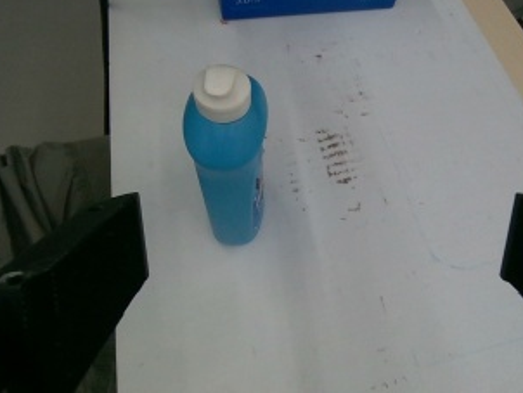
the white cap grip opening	31 mm
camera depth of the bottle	219 mm
